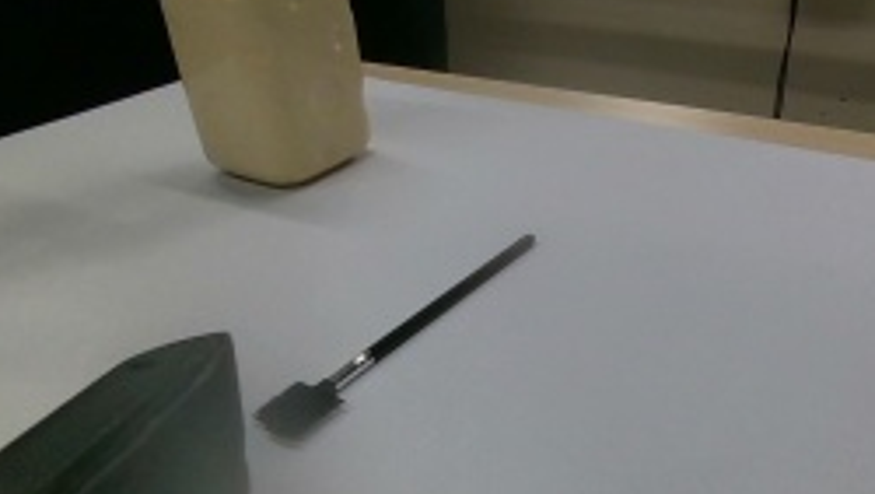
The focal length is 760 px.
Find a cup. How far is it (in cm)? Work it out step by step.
Position in the image: (260, 29)
Endpoints: (188, 91), (360, 57)
Apparent span = √((360 - 188)² + (91 - 57)²) = 175 px
True span ≈ 9.8 cm
Depth = focal length · true span / apparent span = 760 · 9.8 / 175 = 42.6 cm
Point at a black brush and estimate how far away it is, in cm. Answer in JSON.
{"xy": [299, 408], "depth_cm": 27.3}
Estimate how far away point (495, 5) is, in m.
1.674
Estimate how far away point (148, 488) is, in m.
0.064
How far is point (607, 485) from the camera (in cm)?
23.7
